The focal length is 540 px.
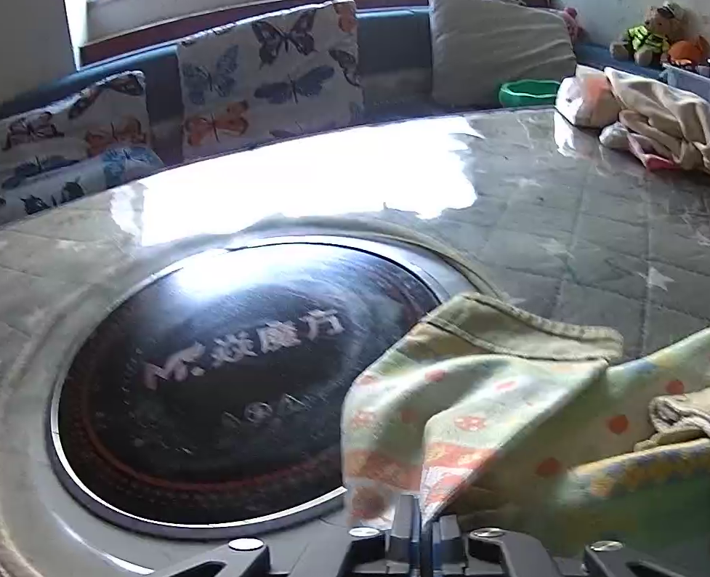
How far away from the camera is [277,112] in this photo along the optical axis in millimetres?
1676

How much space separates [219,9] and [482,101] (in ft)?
3.87

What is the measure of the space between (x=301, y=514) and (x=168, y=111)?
5.772 feet

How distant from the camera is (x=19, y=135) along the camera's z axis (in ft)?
4.83

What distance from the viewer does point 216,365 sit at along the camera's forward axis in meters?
0.28

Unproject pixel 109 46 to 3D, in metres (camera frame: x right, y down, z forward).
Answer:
(-0.970, -0.970, 1.804)

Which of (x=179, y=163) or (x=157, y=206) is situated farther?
(x=179, y=163)

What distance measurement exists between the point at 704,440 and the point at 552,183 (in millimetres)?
337

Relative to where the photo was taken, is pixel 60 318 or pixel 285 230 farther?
pixel 285 230

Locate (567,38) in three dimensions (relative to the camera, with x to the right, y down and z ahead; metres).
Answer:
(0.796, -1.036, 1.882)

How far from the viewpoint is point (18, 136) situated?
4.828 feet

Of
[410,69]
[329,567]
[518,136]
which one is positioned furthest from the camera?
[410,69]

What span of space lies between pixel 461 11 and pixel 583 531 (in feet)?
6.67

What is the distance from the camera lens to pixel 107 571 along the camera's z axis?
0.587ft

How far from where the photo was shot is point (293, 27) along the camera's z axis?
165.8 centimetres

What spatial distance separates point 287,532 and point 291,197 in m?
0.31

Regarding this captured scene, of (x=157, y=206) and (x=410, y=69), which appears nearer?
(x=157, y=206)

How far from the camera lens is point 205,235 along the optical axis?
16.04 inches

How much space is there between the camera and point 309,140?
0.58 metres

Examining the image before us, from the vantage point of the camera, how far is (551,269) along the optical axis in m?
0.32

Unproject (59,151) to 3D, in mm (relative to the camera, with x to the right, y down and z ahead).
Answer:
(-942, -465, 1503)

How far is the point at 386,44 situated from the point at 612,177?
1.60 metres

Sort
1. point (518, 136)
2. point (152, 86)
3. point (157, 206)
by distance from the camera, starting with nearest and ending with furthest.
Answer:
point (157, 206), point (518, 136), point (152, 86)
